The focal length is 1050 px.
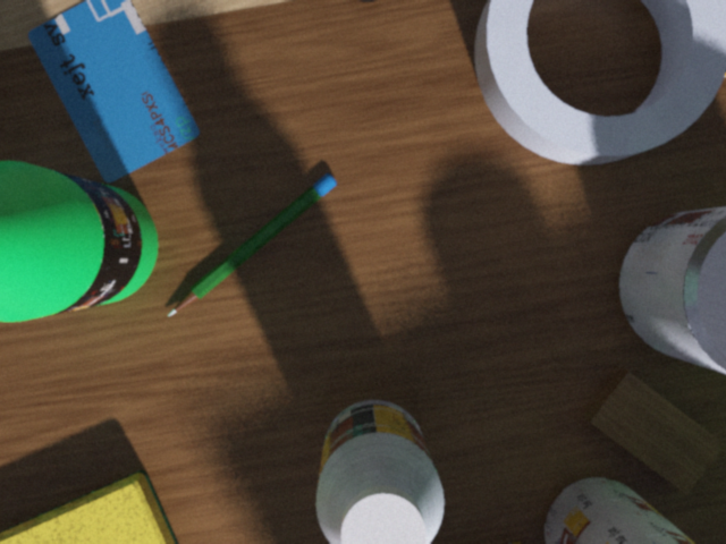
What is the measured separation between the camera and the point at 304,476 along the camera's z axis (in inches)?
20.81

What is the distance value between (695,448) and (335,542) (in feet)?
0.67

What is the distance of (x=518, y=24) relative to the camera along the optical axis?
0.48m

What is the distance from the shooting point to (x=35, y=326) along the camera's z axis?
52.6 centimetres

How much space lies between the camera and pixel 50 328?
0.53m

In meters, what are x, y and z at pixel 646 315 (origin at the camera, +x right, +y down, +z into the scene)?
(0.130, 0.020, 0.484)

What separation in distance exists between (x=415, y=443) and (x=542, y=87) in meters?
0.17

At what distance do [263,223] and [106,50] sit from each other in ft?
0.38

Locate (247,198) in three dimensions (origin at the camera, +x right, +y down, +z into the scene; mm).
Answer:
(-58, -37, 526)

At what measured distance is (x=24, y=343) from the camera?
52.6 cm

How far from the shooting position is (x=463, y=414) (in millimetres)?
529

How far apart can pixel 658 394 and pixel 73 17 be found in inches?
13.58

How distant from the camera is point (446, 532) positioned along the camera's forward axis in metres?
0.53

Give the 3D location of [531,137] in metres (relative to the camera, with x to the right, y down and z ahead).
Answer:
(0.080, -0.064, 0.497)

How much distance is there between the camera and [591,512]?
1.550 ft

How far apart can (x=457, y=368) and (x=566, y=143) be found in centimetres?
12.7

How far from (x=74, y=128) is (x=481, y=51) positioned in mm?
206

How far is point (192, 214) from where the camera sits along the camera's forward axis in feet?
1.72
